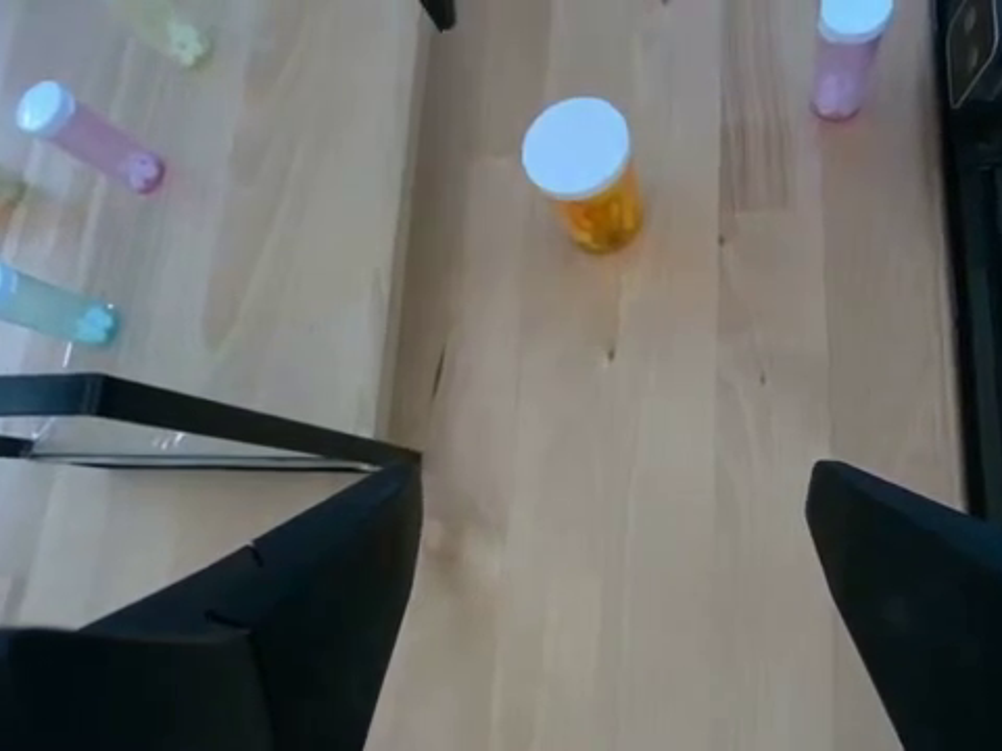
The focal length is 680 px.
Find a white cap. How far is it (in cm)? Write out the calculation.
Location: (577, 138)
Edges: (522, 149), (629, 149)
Apparent span = 629 - 522 = 107 px
Actual span ≈ 4.5 cm
Depth = focal length · actual span / apparent span = 680 · 4.5 / 107 = 28.6 cm
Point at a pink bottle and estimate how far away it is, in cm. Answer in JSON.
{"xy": [53, 115], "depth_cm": 30.9}
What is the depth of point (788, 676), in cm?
27.1
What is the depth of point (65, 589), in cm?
37.2
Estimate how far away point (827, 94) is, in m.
0.310
